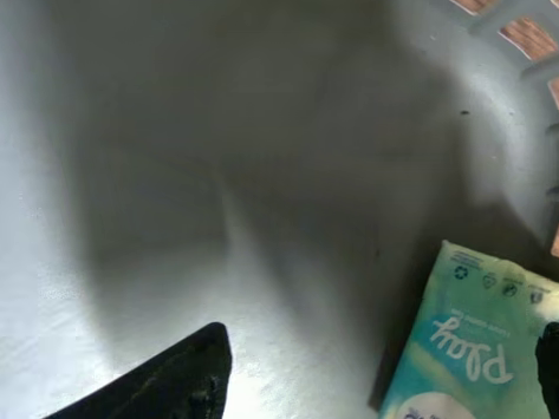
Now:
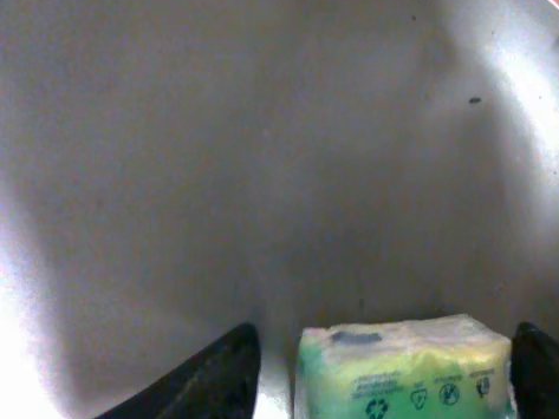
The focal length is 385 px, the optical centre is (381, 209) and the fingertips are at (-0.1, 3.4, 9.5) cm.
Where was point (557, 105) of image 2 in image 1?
[522, 120]
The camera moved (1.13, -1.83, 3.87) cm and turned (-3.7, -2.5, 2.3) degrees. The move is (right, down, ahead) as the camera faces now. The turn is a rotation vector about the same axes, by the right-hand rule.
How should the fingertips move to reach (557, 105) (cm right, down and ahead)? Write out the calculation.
Same point in image 1: (522, 120)
Lens distortion: small
Without the rotation = (522, 120) rotated by (3.7, 2.5, -2.3) degrees = (540, 85)
Parallax in y = 85 - 105 = -20 px
Pixels from centre = 85 - 209 = -124 px
Depth = (focal length · move down - pixels from centre · move ahead) / parallax = (385 · (-1.83) - (-124) · 3.87) / (-20) = (-704.55 - (-479.88)) / (-20) = -224.67 / (-20) = 11.2 cm
Right of the camera = (x - centre x) · depth / focal length = (557 - 381) · 11.2 / 385 = 5.1 cm
Down from the camera = (y - centre y) · depth / focal length = (105 - 209) · 11.2 / 385 = -3.0 cm
Offset = (right, down, depth) - fingertips = (5.1, -3.0, 11.2) - (-0.1, 3.4, 9.5) = (5.2, -6.4, 1.7) cm
Between the fingers? no
